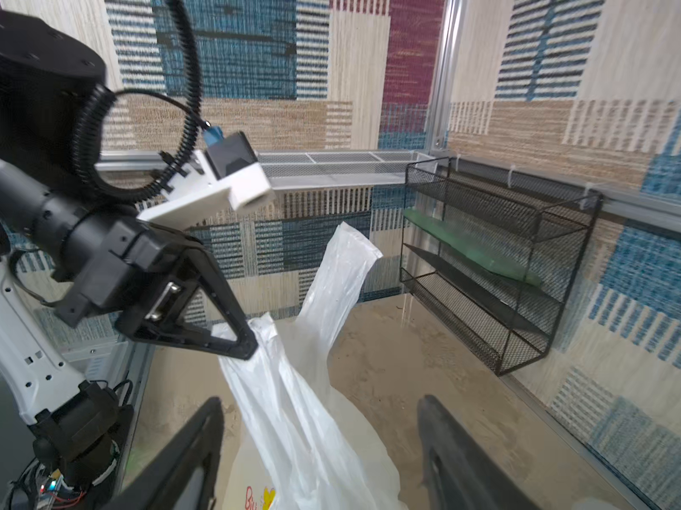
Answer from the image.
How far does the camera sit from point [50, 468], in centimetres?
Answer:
35.2 cm.
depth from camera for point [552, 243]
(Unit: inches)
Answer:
20.8 in.
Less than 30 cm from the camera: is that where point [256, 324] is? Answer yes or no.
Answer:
Yes.
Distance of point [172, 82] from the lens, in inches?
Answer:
20.6 in.
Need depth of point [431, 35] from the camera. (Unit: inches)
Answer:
26.6 in.
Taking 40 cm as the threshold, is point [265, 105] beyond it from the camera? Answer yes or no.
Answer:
Yes.
